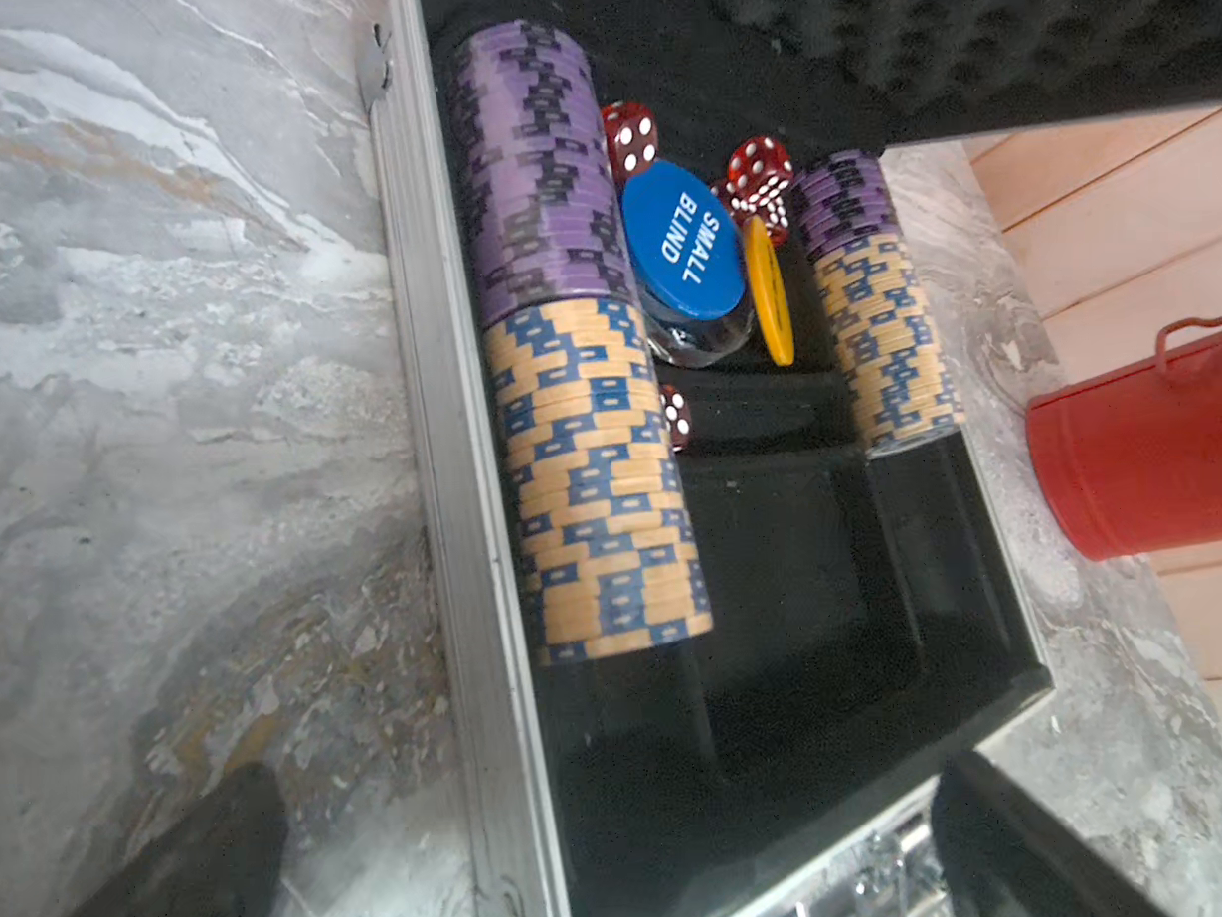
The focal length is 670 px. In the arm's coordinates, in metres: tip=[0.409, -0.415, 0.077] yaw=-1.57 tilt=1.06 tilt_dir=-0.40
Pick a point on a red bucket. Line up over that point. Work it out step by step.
Red bucket: at (1202, 437)
Where the gripper would land: (535, 785)
Gap right in the picture ~ 0.314 m
Gap up in the picture ~ 0.127 m
Picture right, in the arm's axes = (cos(yaw), sin(yaw)) = (cos(-1.57), sin(-1.57)) = (0.001, -1.000)
Picture up, in the arm's axes = (-sin(yaw), cos(yaw)) = (1.000, 0.001)
Move = gap right * picture right + gap up * picture up = 0.314 * (0.001, -1.000) + 0.127 * (1.000, 0.001) = (0.127, -0.314) m
Target = tip + move = (0.409, -0.415) + (0.127, -0.314) = (0.536, -0.729) m
Distance to move = sqrt(0.127**2 + (-0.314)**2) = 0.339 m
Lined up to begin with (within 0.02 m)? 0.339 >= 0.02, so no
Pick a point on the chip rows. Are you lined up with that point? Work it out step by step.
Chip rows: at (581, 375)
Where the gripper would land: (535, 785)
Gap right in the picture ~ -0.002 m
Gap up in the picture ~ 0.066 m
Picture right, in the arm's axes = (cos(yaw), sin(yaw)) = (cos(-1.57), sin(-1.57)) = (0.001, -1.000)
Picture up, in the arm's axes = (-sin(yaw), cos(yaw)) = (1.000, 0.001)
Move = gap right * picture right + gap up * picture up = -0.002 * (0.001, -1.000) + 0.066 * (1.000, 0.001) = (0.066, 0.002) m
Target = tip + move = (0.409, -0.415) + (0.066, 0.002) = (0.475, -0.413) m
Distance to move = sqrt(0.066**2 + 0.002**2) = 0.066 m
Lined up (within 0.02 m)? 0.066 >= 0.02, so no
